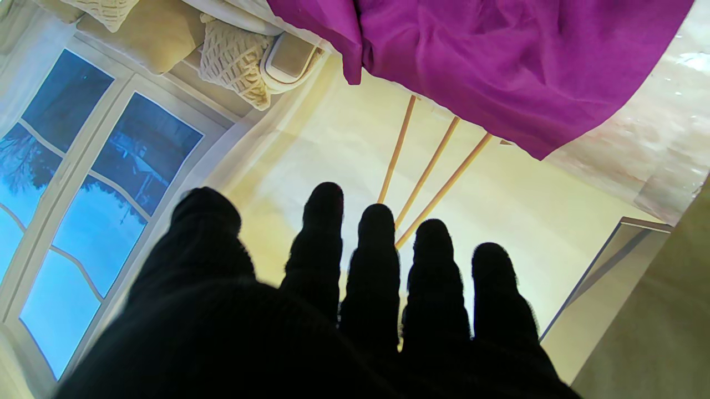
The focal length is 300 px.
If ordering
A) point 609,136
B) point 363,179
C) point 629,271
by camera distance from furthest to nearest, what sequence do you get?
point 363,179 → point 629,271 → point 609,136

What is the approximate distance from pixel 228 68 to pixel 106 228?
0.475 metres

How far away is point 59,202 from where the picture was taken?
730mm

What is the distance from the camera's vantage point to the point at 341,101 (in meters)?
0.663

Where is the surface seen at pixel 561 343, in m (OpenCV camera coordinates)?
(0.324, 0.236, 0.478)

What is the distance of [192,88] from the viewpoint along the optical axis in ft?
2.365

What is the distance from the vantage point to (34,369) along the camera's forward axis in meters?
0.685

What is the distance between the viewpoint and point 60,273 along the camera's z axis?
0.718 metres

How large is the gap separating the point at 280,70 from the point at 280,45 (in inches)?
2.42

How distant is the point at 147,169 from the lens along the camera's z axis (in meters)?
0.701

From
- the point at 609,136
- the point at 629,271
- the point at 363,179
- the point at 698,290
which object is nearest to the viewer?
the point at 698,290

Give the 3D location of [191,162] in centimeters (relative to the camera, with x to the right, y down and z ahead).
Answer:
(-37.5, -7.5, 67.9)

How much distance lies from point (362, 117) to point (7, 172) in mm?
914

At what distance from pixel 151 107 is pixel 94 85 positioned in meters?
0.185

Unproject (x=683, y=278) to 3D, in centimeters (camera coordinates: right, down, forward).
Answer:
(16.5, 4.2, 15.0)

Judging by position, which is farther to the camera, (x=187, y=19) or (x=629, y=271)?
(x=187, y=19)

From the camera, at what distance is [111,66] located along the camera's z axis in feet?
2.452

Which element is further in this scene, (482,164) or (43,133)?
(43,133)

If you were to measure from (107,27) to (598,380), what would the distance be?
1.128 metres

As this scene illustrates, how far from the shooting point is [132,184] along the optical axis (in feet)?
2.312

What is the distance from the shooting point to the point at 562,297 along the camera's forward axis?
0.480 metres

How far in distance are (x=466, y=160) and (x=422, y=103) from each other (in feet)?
0.485
